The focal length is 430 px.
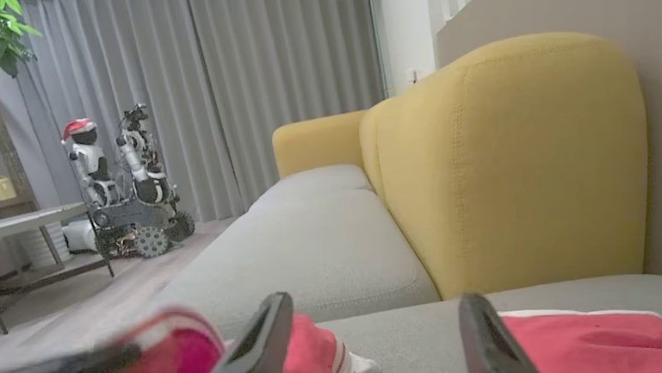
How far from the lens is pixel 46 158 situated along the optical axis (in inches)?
156.05

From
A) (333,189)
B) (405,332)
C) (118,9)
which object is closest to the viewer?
(405,332)

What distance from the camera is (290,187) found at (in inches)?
85.67

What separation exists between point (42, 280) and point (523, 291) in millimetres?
2783

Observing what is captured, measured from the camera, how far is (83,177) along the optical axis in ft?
11.770

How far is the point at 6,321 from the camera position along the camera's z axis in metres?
2.090

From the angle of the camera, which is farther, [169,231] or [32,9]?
[32,9]

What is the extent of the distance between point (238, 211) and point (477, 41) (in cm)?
299.8

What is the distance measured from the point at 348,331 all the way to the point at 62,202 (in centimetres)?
425.0

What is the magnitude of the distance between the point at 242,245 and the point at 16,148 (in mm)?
3105

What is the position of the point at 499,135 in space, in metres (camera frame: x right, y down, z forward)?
(0.235, -0.071, 0.595)

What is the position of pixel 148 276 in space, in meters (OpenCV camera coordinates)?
(-1.029, 0.509, 2.446)

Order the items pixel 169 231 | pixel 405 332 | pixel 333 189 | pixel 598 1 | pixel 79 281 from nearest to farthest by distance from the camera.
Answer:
1. pixel 405 332
2. pixel 598 1
3. pixel 333 189
4. pixel 79 281
5. pixel 169 231

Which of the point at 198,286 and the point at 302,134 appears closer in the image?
the point at 198,286

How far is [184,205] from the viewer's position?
3986 millimetres

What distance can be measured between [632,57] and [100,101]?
4069mm

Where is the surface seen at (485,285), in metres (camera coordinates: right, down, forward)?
(0.242, 0.152, 0.630)

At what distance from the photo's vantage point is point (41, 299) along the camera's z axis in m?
2.375

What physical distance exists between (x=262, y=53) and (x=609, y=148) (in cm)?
353.8

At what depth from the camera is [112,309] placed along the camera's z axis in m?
1.968

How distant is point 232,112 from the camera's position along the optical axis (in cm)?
390.5

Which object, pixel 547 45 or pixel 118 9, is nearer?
pixel 547 45

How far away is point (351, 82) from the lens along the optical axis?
151.97 inches
